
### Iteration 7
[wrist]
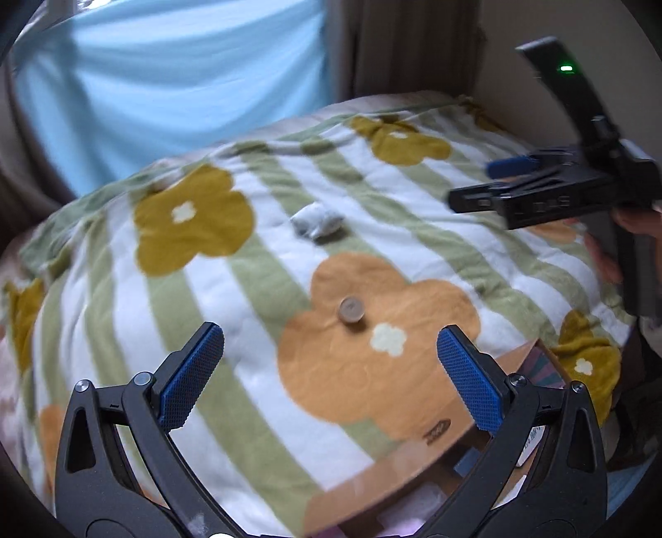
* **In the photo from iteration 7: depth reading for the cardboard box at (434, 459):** 148 millimetres
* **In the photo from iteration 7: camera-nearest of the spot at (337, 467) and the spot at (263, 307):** the spot at (337, 467)

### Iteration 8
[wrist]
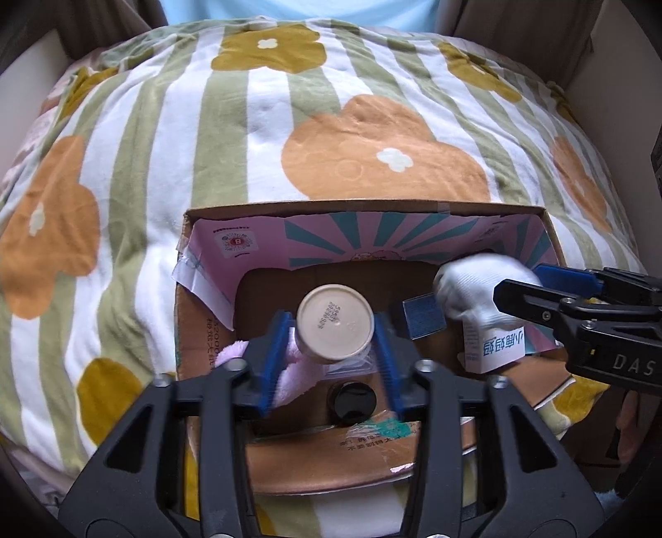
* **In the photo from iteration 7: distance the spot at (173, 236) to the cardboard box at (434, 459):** 488 millimetres
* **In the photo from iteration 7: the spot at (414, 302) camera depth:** 346 millimetres
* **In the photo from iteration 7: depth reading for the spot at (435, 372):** 280 millimetres
